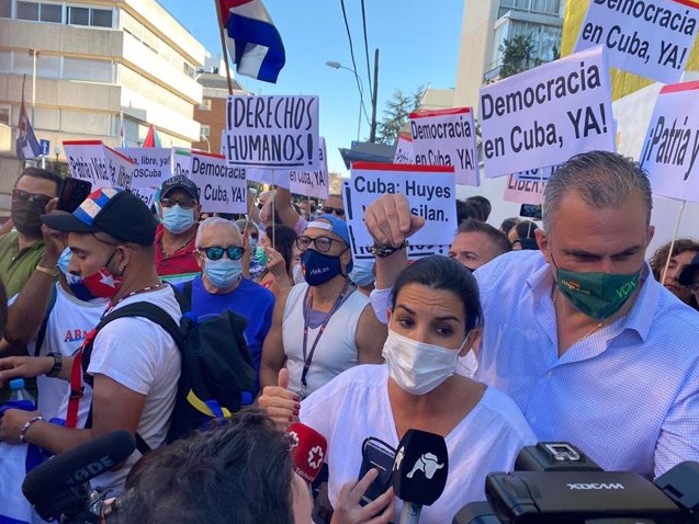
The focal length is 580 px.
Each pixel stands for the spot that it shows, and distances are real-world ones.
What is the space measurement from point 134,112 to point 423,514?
46.0 m

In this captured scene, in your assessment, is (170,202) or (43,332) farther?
(170,202)

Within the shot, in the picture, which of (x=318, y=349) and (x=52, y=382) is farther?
(x=318, y=349)

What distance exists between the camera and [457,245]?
3.90m

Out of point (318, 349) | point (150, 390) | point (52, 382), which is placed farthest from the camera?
point (318, 349)

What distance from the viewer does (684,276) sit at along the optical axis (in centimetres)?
352

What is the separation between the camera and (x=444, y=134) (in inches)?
192

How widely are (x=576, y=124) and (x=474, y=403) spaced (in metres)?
1.93

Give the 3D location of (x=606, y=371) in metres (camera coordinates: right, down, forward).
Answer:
(0.80, 0.34, 1.81)

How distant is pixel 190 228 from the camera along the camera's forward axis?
17.0ft

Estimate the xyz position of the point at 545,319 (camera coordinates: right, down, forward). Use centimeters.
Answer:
(68, 20, 202)

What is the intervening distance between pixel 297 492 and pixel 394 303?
937mm

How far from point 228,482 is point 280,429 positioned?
0.26 meters

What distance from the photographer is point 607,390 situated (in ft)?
5.84

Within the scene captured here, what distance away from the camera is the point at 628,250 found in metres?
1.80

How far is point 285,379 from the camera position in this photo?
2.10m

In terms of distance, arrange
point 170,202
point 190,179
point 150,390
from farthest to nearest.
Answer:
point 190,179 → point 170,202 → point 150,390

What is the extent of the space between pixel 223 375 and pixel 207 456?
1206mm

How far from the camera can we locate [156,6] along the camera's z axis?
1872 inches

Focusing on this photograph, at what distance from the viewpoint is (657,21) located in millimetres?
3933

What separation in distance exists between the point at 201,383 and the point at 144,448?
1.01 ft

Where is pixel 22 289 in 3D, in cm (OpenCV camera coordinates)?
(-168, 14, 304)

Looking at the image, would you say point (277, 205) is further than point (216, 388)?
Yes
